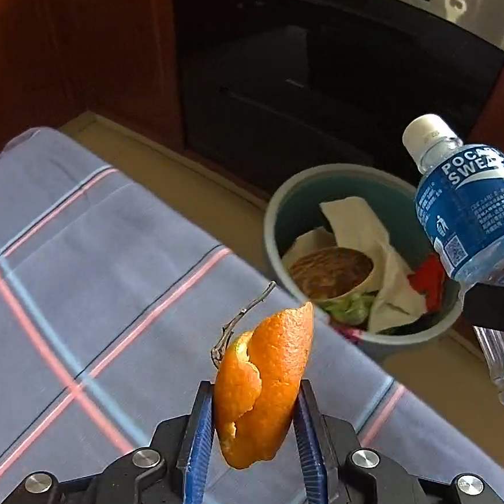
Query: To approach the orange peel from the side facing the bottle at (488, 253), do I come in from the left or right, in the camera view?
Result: Right
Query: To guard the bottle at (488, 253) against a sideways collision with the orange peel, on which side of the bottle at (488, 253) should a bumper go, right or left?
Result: Left
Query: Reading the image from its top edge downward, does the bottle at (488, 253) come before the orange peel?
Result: Yes
